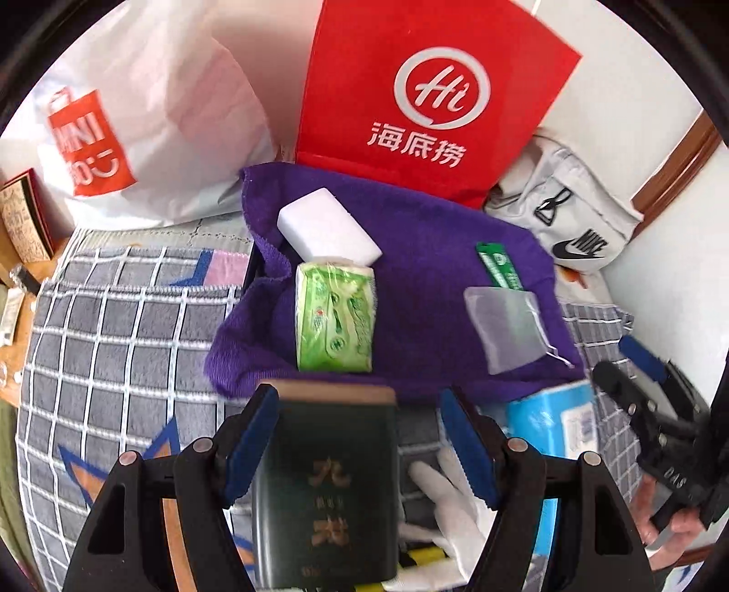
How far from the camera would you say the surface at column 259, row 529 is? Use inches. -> The surface at column 259, row 529 sits about 4.1 inches away.
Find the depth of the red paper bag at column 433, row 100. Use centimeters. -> 18.3 centimeters.
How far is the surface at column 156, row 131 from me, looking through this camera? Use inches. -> Around 4.3 inches.
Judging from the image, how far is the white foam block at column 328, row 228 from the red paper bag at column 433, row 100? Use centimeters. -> Roughly 15.0 centimeters in a straight line.
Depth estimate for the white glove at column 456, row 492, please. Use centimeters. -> About 16.3 centimeters from the camera.
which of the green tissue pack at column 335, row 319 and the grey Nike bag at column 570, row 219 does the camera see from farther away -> It's the grey Nike bag.
